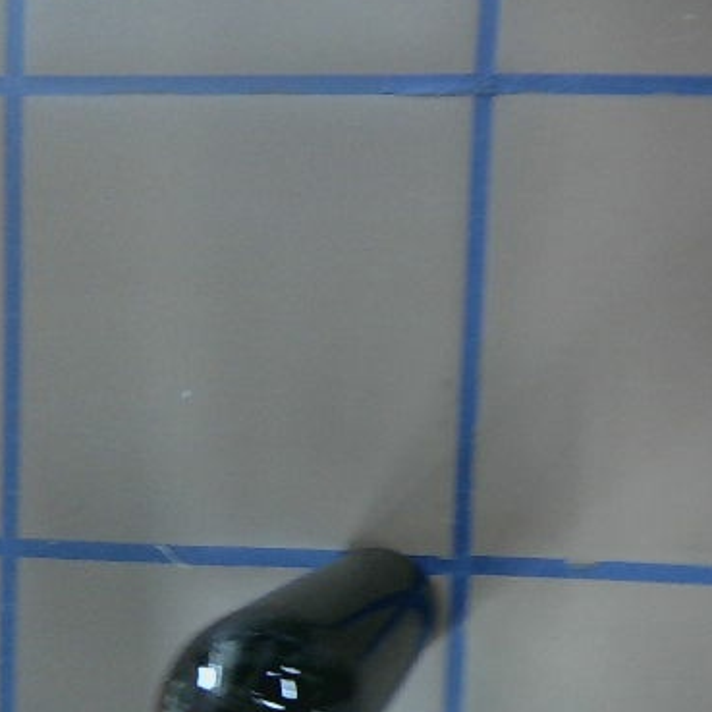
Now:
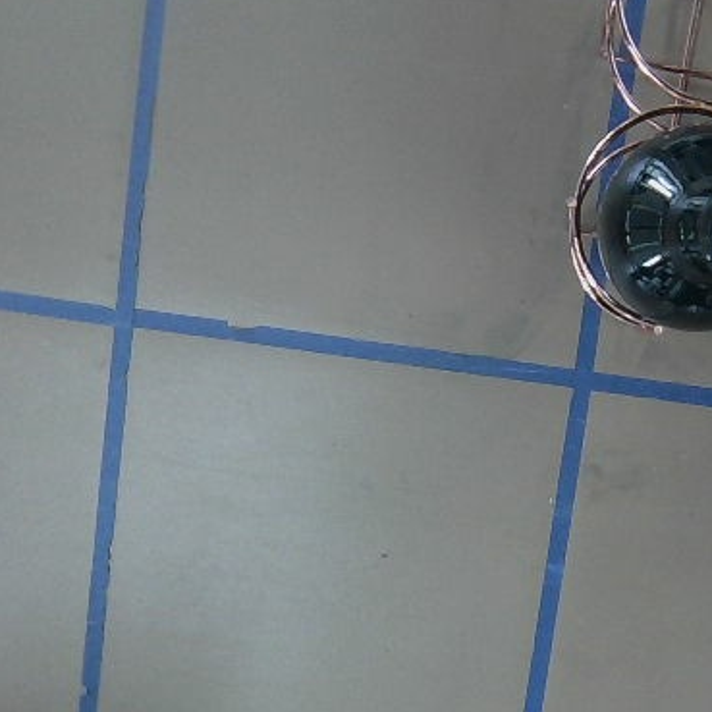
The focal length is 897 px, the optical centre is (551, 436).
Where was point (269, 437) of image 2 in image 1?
[616, 673]
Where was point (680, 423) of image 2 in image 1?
out of view
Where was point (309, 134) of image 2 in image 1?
[638, 358]
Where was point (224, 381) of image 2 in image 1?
[566, 619]
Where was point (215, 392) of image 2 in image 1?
[557, 631]
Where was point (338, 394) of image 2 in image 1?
[687, 623]
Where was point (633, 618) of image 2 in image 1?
out of view
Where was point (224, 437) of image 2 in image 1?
[570, 677]
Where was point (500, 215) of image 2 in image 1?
out of view
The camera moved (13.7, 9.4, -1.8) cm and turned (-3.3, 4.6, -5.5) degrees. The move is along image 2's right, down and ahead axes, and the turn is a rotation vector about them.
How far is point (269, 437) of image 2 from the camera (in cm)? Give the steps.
Same point in image 1: (616, 673)
Lens distortion: small
With the camera's turn undone = (616, 673) rotated by (3.3, -4.6, 5.5) degrees = (523, 620)
Shift in x = 523 - 269 = 254 px
Pixels from centre = 523 - 551 = -28 px
Depth = (focal length * move right - pixels from centre * move ahead) / shift = (897 * 13.7 - (-28) * (-1.8)) / 254 = (12288.9 - 50.4) / 254 = 12238.5 / 254 = 48.2 cm
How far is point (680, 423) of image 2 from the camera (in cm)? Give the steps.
Same point in image 1: out of view, so can't triangulate
Depth by eye ~ 47.9 cm
